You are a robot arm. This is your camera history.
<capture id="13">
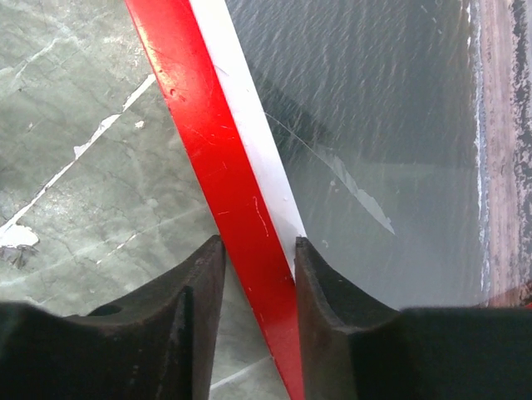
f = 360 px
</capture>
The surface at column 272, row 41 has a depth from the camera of 14.1 centimeters.
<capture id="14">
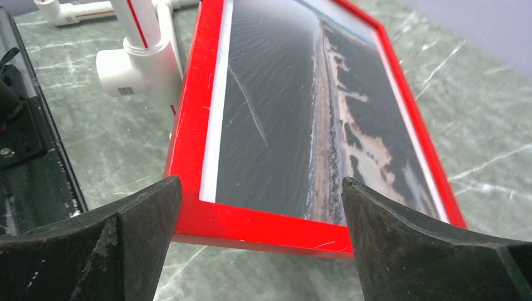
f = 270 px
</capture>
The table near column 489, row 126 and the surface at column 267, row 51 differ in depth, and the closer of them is the surface at column 267, row 51.
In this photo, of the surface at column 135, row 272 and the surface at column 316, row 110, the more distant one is the surface at column 316, row 110.
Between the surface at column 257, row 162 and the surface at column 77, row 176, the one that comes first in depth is the surface at column 257, row 162.
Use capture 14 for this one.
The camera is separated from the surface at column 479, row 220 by 33.5 centimeters.
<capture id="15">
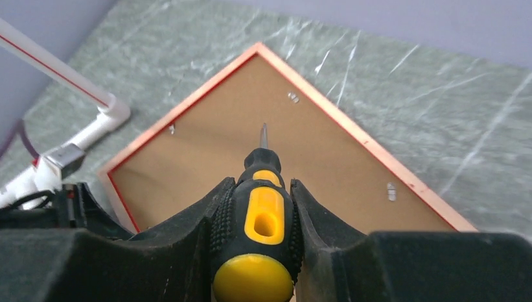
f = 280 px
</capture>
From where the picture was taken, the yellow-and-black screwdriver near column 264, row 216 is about 9.6 centimeters away.
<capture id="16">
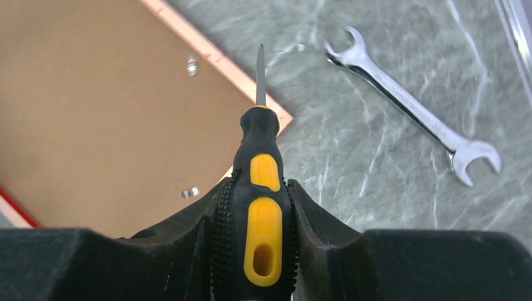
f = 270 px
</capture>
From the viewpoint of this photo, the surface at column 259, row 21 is 30.5 centimeters away.
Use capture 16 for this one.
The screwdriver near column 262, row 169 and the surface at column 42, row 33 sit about 38.8 centimeters from each other.
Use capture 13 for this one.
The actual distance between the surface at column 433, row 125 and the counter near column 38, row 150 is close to 16.3 centimeters.
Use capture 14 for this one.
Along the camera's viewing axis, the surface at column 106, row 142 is 37.3 centimeters out.
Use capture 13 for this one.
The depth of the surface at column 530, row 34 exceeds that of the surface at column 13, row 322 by 12.3 centimeters.
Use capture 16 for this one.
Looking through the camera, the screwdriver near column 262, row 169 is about 11.0 centimeters away.
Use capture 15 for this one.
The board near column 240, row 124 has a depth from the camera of 42.5 centimeters.
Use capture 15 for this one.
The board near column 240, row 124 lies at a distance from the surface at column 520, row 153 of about 36.4 centimeters.
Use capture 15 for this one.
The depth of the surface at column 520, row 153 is 32.9 centimeters.
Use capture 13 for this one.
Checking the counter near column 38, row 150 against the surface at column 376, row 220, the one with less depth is the counter near column 38, row 150.
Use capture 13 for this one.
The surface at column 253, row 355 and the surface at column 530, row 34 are 19.3 centimeters apart.
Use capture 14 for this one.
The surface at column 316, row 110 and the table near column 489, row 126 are 32.7 centimeters apart.
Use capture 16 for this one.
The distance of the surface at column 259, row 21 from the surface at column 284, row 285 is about 28.8 centimeters.
